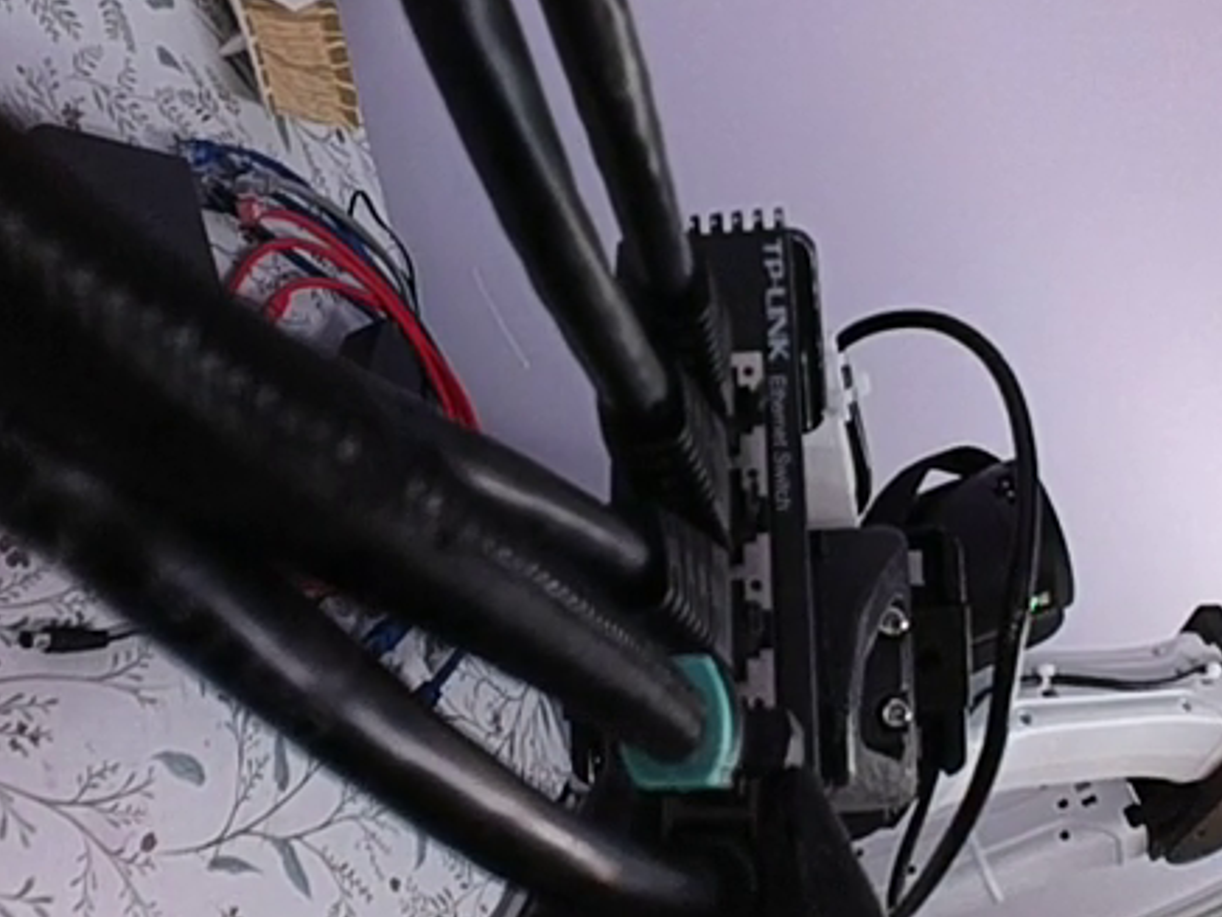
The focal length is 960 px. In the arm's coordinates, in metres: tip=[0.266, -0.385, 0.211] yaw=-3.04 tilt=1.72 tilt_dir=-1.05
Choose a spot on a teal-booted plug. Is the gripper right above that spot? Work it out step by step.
Teal-booted plug: pixel (707, 769)
Spot straight below the gripper: left of the image
Error right in the image ≈ -0.013 m, after correcting for the viewing angle (in raw pixels, the point is right of the landing spot)
Error up in the image ≈ -0.021 m
Image right, in the arm's axes = (cos(yaw), sin(yaw)) = (cos(-3.04), sin(-3.04)) = (-0.995, -0.101)
Image up, in the arm's axes = (-sin(yaw), cos(yaw)) = (0.101, -0.995)
Move = error right · image right + error up · image up = -0.013 · (-0.995, -0.101) + (-0.021) · (0.101, -0.995) = (0.011, 0.022) m
Goal = tip + move = (0.266, -0.385) + (0.011, 0.022) = (0.277, -0.363) m
Distance to move = √(0.011² + 0.022²) = 0.025 m
Lined up (within 0.02 m)? 0.025 ≥ 0.02, so no
